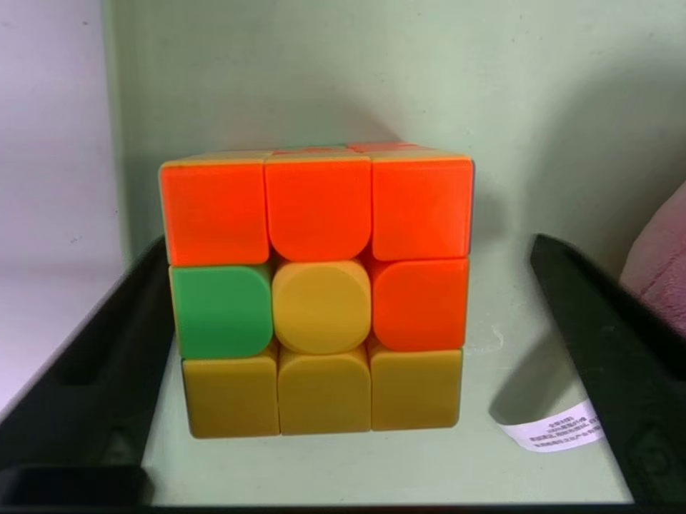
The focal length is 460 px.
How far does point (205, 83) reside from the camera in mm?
127

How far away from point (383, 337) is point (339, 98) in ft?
0.241

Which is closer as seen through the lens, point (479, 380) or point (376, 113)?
point (376, 113)

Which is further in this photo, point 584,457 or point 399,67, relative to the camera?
point 584,457

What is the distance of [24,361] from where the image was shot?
146 mm

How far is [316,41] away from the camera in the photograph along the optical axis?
0.127 metres

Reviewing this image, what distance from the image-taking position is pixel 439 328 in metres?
0.091

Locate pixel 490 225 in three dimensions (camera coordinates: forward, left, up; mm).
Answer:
(144, -45, 10)

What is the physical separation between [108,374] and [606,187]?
14.4 centimetres

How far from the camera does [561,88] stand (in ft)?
0.443

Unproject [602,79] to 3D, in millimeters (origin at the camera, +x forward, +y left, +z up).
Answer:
(136, -75, 51)

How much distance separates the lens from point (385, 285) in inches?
3.45

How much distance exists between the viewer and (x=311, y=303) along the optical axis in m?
0.087

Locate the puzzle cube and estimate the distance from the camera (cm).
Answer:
(321, 306), 8.7 cm

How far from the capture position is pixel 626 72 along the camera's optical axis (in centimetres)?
13.6

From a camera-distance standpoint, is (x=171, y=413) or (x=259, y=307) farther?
(x=171, y=413)

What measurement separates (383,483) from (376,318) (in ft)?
0.340

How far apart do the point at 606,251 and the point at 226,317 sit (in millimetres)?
124
